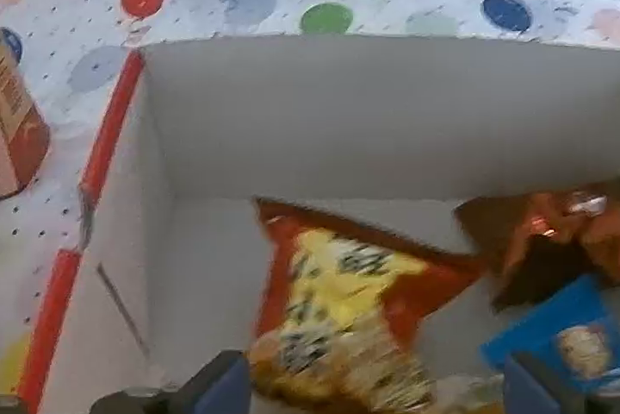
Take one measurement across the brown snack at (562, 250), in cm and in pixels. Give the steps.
Physical span: about 4.4 cm
Edge pixels: (552, 191), (568, 283)
Span in the image = sqrt((568 - 552)^2 + (283 - 191)^2) = 93 px
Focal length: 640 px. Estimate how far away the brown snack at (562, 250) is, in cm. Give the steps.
Depth = focal length * physical span / span in the image = 640 * 4.4 / 93 = 30.3 cm
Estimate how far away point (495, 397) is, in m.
0.27
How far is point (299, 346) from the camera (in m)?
0.24
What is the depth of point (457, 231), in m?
0.35
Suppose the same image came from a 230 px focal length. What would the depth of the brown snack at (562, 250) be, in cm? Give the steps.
Depth = focal length * physical span / span in the image = 230 * 4.4 / 93 = 10.9 cm
